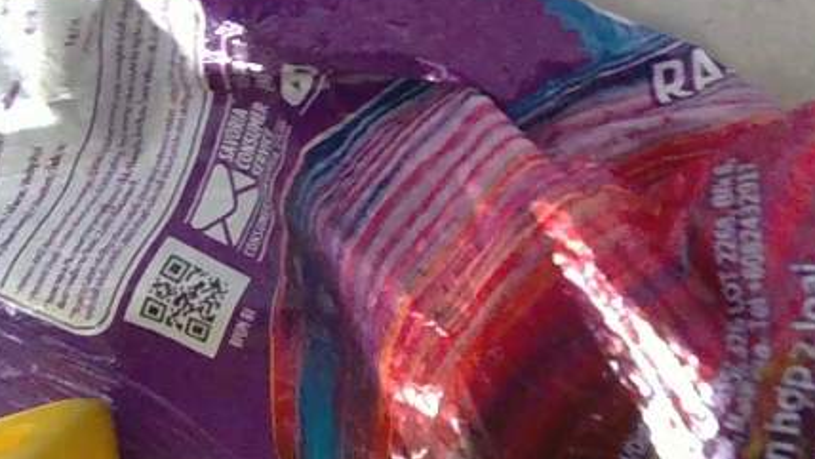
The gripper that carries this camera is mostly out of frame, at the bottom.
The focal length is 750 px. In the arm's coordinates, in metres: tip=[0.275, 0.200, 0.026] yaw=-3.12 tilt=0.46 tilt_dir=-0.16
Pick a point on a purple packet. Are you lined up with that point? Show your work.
Purple packet: at (435, 269)
Spot straight below the gripper: (418, 439)
Error right in the image ≈ 0.010 m
Error up in the image ≈ 0.035 m
Image right, in the arm's axes = (cos(yaw), sin(yaw)) = (cos(-3.12), sin(-3.12)) = (-1.000, -0.022)
Image up, in the arm's axes = (-sin(yaw), cos(yaw)) = (0.022, -1.000)
Move = error right * image right + error up * image up = 0.010 * (-1.000, -0.022) + 0.035 * (0.022, -1.000) = (-0.009, -0.035) m
Target = tip + move = (0.275, 0.200) + (-0.009, -0.035) = (0.266, 0.165) m
Length of the move = sqrt((-0.009)^2 + (-0.035)^2) = 0.036 m
Lined up (within 0.02 m)? 0.036 >= 0.02, so no
